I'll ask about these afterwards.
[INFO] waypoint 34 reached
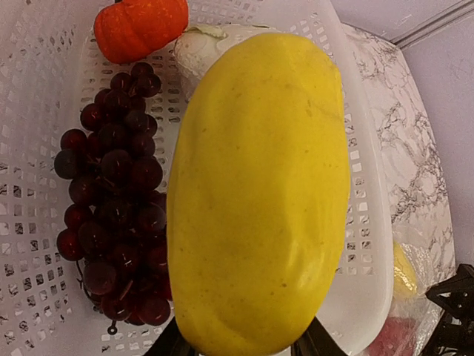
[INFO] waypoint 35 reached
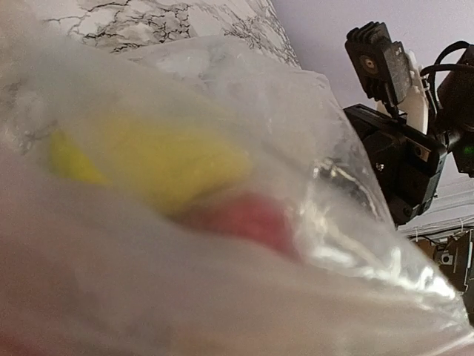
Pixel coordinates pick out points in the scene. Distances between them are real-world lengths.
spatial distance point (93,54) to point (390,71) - 17.5 cm
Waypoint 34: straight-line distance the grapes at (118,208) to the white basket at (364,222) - 17.5 cm
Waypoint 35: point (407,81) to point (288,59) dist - 38.5 cm
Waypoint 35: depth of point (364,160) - 16.8 cm
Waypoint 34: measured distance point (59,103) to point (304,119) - 19.4 cm
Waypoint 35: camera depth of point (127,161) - 11.9 cm
